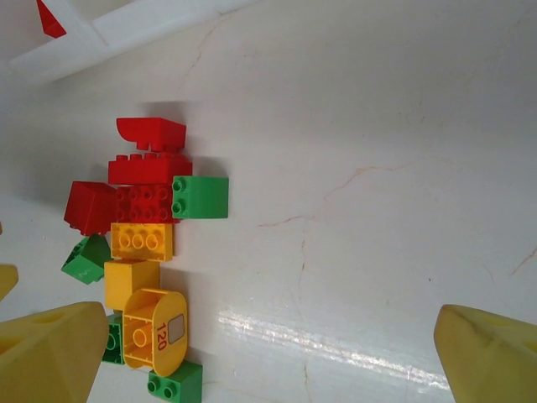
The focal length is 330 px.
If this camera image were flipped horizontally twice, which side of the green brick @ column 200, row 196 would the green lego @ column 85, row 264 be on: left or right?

Left

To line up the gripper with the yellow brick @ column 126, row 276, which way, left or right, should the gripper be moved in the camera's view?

Left

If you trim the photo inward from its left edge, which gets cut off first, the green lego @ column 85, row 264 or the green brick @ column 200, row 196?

The green lego

